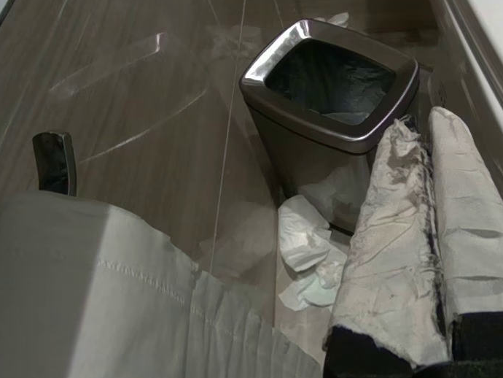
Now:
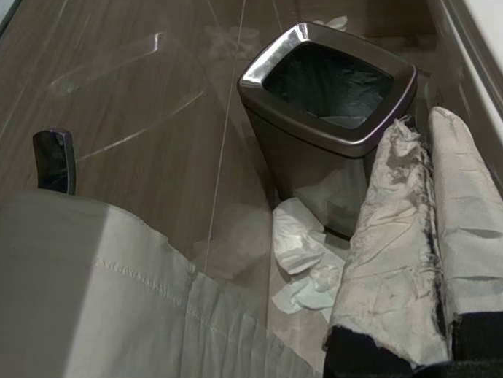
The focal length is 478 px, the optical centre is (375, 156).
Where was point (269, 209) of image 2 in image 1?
[274, 207]
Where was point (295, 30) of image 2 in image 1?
[296, 27]
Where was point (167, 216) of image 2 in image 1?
[171, 215]
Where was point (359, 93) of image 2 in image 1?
[361, 88]
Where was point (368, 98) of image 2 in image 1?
[371, 93]
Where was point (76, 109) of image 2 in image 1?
[77, 111]
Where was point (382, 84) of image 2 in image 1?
[384, 79]
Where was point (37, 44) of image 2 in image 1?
[37, 47]
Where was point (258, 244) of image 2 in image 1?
[264, 242]
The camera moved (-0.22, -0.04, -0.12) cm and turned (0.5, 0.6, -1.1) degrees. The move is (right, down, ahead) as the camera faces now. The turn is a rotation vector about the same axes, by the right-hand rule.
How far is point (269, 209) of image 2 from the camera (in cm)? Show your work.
Same point in image 1: (274, 207)
Lens distortion: small
Without the rotation = (274, 207) rotated by (-0.5, -0.6, 1.1) degrees = (268, 209)
Parallax in x = 268 - 269 = -1 px, too small to triangulate
Depth by eye ≈ 83.6 cm
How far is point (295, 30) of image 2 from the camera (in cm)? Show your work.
Same point in image 1: (296, 27)
Lens distortion: small
Without the rotation = (296, 27) rotated by (-0.5, -0.6, 1.1) degrees = (293, 30)
Parallax in x = 293 - 295 = -2 px, too small to triangulate
Depth by eye ≈ 70.7 cm
